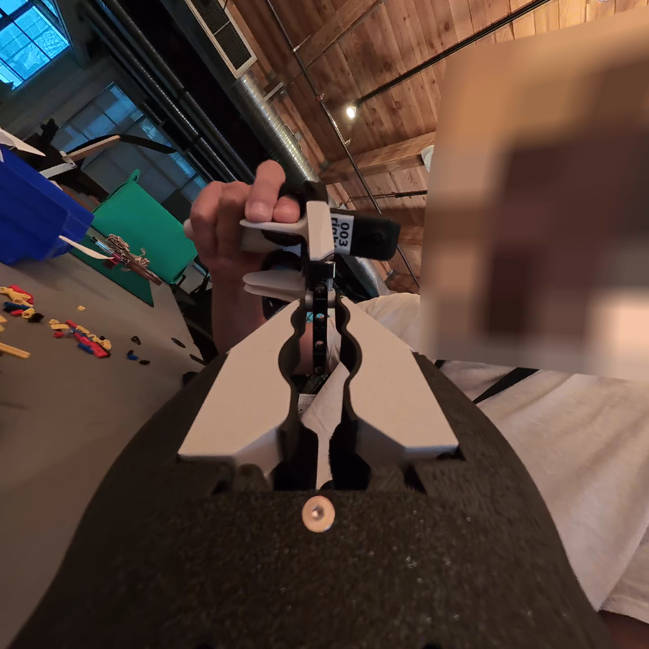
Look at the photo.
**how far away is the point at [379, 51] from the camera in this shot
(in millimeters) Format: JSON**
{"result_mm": 2553}

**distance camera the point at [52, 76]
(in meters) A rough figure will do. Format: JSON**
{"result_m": 4.71}

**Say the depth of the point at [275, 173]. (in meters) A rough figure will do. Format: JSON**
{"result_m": 0.20}

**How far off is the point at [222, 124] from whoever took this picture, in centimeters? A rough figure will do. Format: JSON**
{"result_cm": 467}

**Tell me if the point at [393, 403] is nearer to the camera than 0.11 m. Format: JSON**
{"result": true}

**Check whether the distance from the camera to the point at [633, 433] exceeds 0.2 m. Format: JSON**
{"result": true}

